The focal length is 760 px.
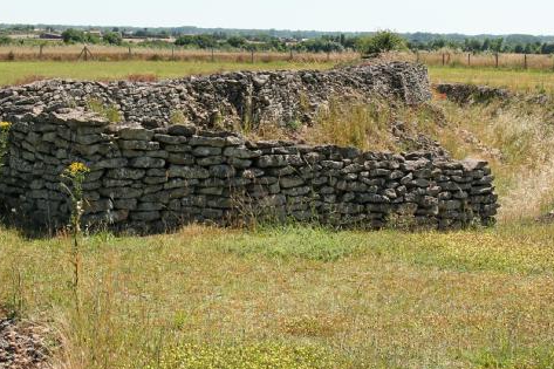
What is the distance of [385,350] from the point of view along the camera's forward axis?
661 cm

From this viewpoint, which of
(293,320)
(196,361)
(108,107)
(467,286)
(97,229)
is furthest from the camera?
(108,107)

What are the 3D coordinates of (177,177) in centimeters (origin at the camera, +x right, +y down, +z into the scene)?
(-142, -10, 1074)

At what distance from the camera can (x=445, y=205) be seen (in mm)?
12062

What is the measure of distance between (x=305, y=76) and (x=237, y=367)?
15144 millimetres

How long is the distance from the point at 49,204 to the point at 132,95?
23.9 feet

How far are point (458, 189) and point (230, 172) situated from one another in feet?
12.1

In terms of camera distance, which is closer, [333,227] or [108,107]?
[333,227]

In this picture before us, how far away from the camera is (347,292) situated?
8.40 metres

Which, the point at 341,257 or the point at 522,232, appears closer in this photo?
the point at 341,257

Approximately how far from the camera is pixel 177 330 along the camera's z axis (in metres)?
6.95

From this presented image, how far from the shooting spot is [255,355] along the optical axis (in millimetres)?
6386

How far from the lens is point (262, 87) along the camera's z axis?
1894 centimetres

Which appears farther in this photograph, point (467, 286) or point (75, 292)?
point (467, 286)

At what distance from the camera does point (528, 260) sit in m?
9.76

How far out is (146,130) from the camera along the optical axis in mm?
10454

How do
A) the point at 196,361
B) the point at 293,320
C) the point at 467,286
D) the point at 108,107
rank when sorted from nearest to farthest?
the point at 196,361 → the point at 293,320 → the point at 467,286 → the point at 108,107

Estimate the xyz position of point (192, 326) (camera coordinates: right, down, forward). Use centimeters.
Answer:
(-79, 131, 710)

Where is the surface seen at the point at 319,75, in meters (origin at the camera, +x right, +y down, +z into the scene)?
(1.18, -3.07, 21.27)

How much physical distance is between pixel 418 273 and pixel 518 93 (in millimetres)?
21312

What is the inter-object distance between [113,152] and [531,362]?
6220mm

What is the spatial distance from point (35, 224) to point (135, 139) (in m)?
1.90

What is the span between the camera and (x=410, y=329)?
7.19 meters
